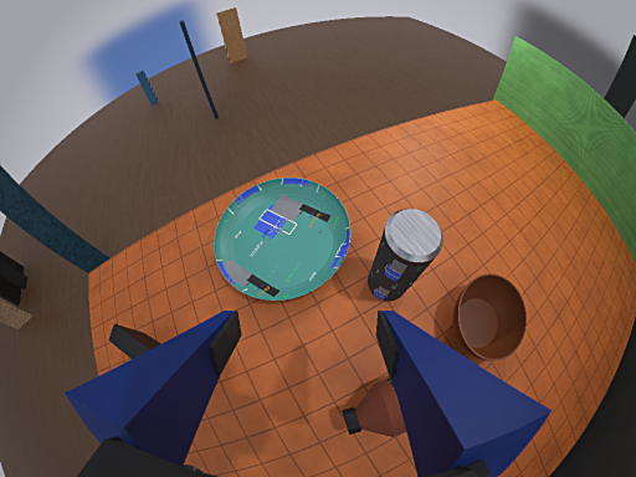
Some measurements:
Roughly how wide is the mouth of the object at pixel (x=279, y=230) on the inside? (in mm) about 190 millimetres
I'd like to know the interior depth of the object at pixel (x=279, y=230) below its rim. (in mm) about 22 millimetres
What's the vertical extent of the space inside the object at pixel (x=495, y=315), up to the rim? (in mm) about 44 millimetres
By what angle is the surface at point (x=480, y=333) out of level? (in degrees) about 0 degrees
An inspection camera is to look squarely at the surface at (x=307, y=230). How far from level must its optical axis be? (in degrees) about 90 degrees
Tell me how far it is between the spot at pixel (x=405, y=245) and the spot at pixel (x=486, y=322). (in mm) about 204 millimetres
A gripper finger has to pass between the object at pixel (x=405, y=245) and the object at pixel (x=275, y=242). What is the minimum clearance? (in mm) about 35 millimetres
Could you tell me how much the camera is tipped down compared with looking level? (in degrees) about 61 degrees
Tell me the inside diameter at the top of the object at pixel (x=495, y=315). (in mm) about 103 millimetres
